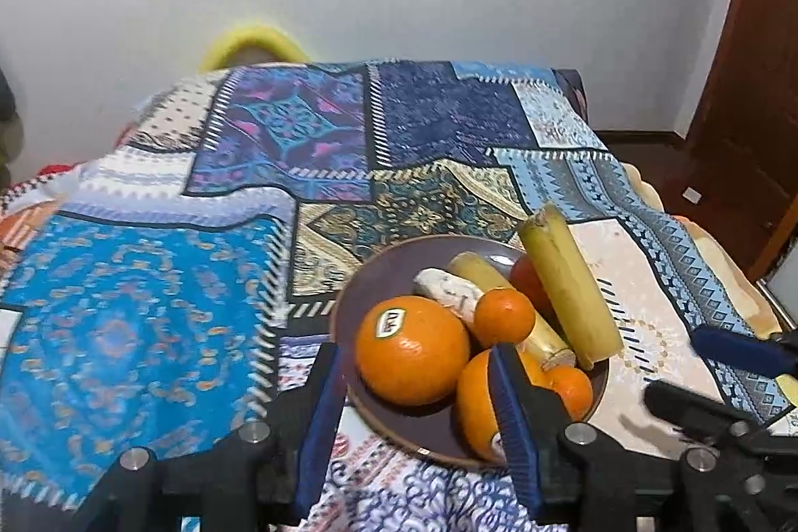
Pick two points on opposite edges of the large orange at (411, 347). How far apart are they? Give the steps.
Physical span ≈ 6.3 cm
Endpoints: (383, 399), (436, 302)
Apparent span = √((436 − 383)² + (399 − 302)²) = 111 px
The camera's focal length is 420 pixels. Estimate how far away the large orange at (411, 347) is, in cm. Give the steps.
Depth = focal length × physical span / apparent span = 420 × 6.3 / 111 = 23.8 cm
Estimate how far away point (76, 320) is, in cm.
21.9
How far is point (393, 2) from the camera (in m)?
1.14
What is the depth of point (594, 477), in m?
0.06
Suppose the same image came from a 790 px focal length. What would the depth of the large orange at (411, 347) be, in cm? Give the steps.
Depth = focal length × physical span / apparent span = 790 × 6.3 / 111 = 44.8 cm
